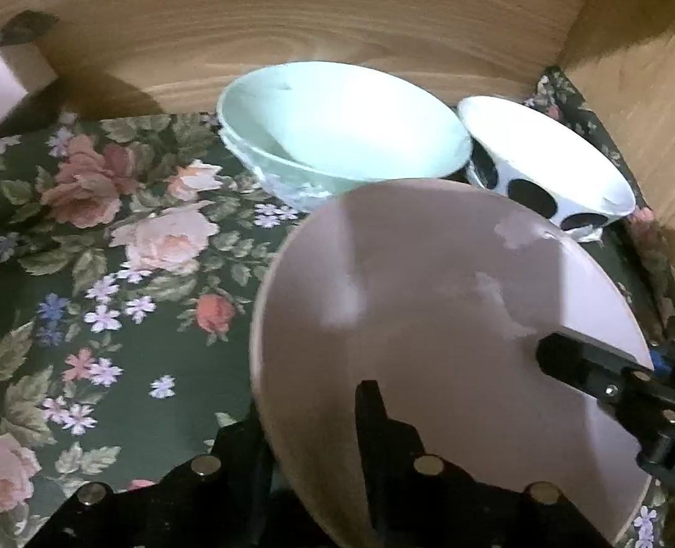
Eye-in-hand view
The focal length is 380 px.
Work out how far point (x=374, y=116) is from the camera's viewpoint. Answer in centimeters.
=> 25.2
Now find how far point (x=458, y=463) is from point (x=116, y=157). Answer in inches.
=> 8.5
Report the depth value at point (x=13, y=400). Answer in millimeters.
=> 113
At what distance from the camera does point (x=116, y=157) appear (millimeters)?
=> 171
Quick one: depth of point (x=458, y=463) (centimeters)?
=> 13.0
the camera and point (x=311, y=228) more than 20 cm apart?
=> No
